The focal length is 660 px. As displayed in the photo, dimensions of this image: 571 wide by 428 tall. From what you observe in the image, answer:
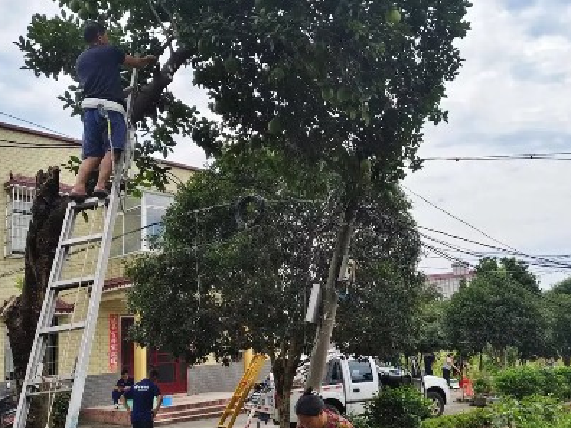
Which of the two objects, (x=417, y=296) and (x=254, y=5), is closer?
(x=254, y=5)

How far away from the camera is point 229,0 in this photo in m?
5.38

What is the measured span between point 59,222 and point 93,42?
57.1 inches

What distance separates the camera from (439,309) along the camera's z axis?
2807 cm

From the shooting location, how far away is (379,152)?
21.2 ft

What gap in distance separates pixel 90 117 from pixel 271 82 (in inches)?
68.5

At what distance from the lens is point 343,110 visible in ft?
17.8

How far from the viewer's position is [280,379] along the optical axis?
1196 cm

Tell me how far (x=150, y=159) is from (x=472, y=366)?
21.6m

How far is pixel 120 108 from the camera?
5.19m

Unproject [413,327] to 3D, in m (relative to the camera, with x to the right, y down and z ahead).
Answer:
(2.46, 2.20, 12.53)

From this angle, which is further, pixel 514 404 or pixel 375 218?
pixel 375 218

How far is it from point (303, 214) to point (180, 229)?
2.20 metres

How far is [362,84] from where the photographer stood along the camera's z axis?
5.36 m

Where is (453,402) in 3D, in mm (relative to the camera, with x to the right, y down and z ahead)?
(6117, 6888, 23511)

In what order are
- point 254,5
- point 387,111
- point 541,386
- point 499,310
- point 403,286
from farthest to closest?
point 499,310 → point 541,386 → point 403,286 → point 387,111 → point 254,5

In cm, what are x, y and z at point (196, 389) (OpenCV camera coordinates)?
(-300, 597, 2248)

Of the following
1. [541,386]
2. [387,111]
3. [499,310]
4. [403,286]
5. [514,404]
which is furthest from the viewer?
[499,310]

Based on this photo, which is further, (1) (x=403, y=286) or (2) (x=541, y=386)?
(2) (x=541, y=386)

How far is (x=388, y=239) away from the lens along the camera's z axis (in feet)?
41.5

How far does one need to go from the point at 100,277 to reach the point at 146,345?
328 inches

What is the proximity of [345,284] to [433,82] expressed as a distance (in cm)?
457

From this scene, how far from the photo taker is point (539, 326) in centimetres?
2388
